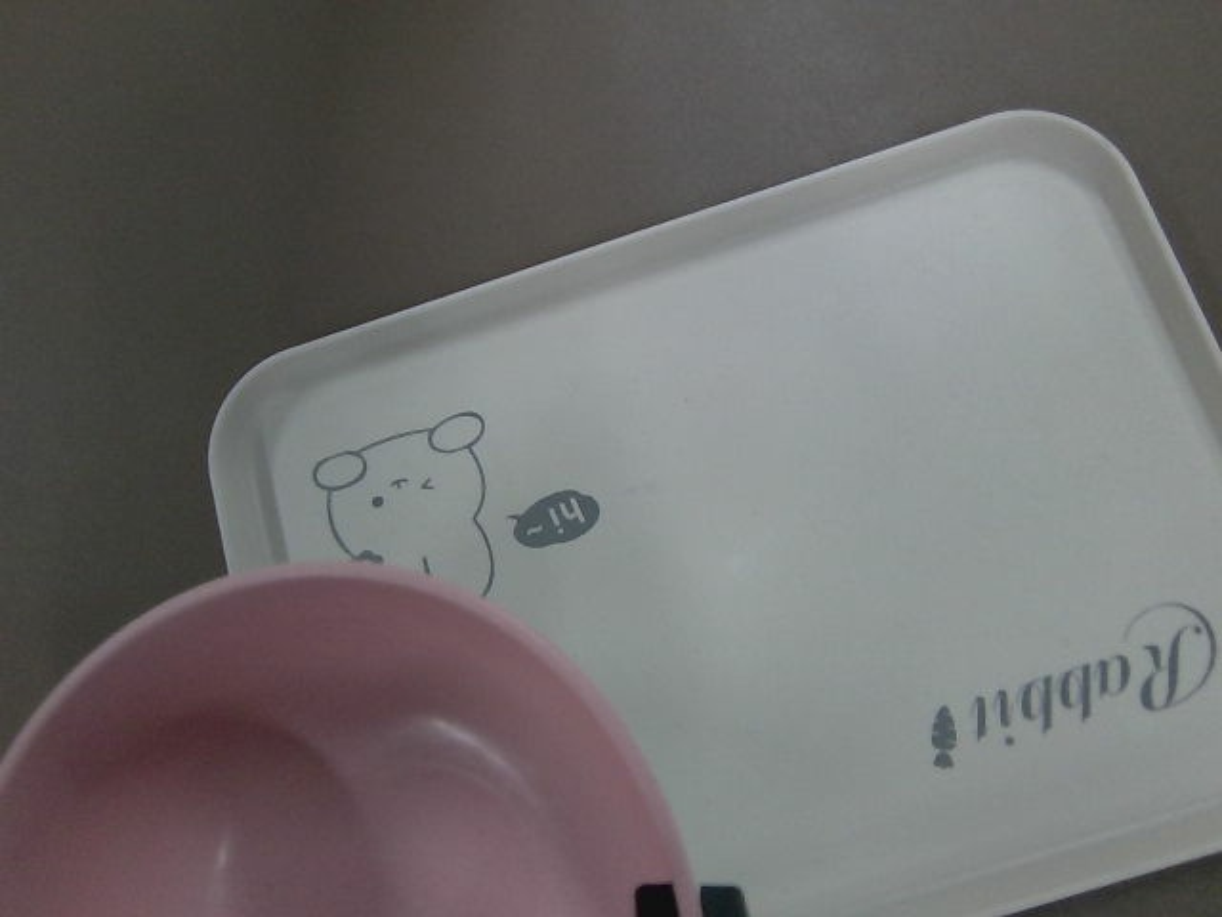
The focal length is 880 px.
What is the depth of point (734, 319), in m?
0.29
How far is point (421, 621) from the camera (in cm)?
19.1
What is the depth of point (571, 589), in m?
0.28
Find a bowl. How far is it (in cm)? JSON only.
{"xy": [325, 765], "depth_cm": 20.3}
